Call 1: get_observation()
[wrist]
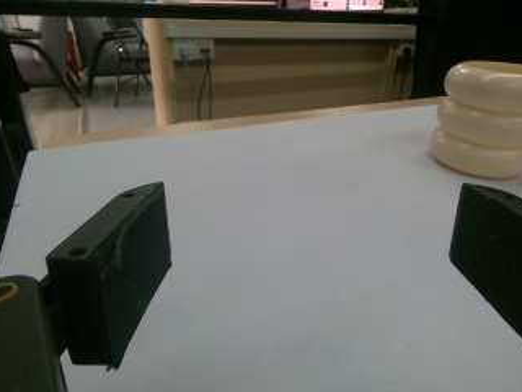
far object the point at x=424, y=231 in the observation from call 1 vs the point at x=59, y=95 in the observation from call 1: the point at x=59, y=95 in the observation from call 1
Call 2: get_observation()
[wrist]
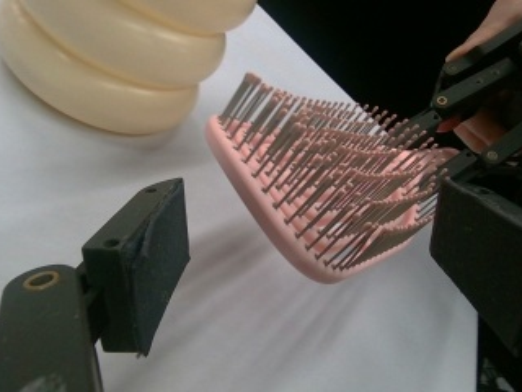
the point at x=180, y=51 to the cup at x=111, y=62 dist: 30 mm
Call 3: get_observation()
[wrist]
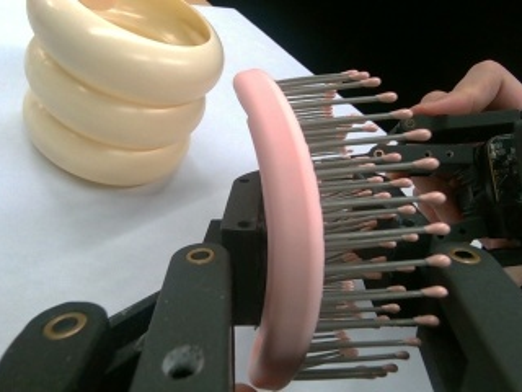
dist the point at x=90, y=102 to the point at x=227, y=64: 267 mm
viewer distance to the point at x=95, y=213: 212 mm
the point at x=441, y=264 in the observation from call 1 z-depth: 226 mm
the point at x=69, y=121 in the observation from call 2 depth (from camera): 177 mm
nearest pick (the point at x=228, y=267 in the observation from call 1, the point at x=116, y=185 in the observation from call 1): the point at x=228, y=267 in the observation from call 1
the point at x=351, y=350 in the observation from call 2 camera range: 187 mm
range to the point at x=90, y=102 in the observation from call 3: 186 mm
